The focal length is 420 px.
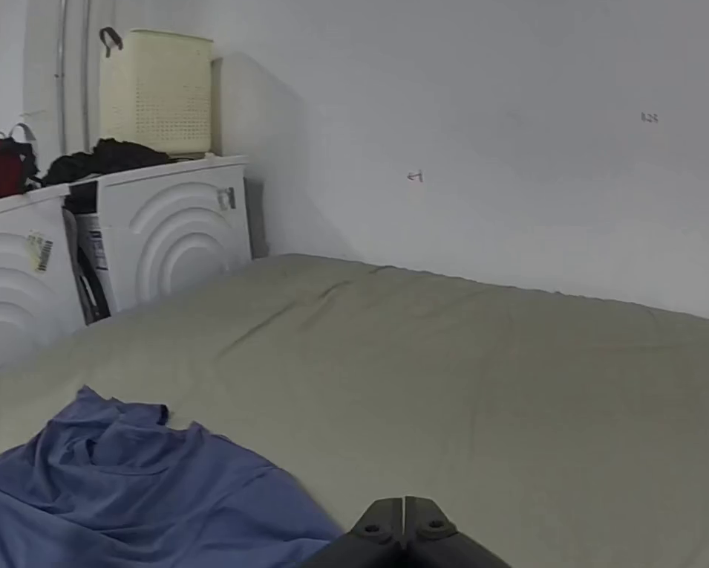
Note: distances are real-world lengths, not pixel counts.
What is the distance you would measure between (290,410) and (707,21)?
49.31 inches

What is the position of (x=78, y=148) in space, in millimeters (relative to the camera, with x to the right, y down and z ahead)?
(-1275, -640, 1637)

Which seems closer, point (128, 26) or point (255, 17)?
point (255, 17)

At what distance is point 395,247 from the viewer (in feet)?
4.342

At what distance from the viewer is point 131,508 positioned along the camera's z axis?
36.2 cm

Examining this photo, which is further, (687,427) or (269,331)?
(269,331)

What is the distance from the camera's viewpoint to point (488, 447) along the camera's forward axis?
0.442m

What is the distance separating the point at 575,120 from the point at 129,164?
49.93 inches

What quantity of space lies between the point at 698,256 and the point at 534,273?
45.5 centimetres

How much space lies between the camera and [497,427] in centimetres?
47.6

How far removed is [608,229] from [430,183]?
1.703ft

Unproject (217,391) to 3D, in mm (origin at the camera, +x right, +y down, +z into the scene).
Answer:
(-207, 156, 600)

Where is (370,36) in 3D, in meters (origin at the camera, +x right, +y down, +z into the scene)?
(0.032, -0.771, 1.177)

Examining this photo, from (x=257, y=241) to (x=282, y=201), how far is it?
228 millimetres

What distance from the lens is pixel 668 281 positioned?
2.894ft

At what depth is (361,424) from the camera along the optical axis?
1.665ft

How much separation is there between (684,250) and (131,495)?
1.207 metres

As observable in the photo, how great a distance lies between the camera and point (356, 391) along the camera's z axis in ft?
1.909

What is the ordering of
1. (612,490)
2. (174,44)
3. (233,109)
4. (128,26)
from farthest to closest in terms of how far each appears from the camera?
(128,26)
(233,109)
(174,44)
(612,490)

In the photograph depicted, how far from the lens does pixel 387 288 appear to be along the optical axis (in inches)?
40.29

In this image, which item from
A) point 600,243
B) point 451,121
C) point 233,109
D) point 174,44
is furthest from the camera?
point 233,109

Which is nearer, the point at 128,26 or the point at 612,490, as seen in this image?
the point at 612,490

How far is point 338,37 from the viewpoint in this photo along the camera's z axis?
4.067ft
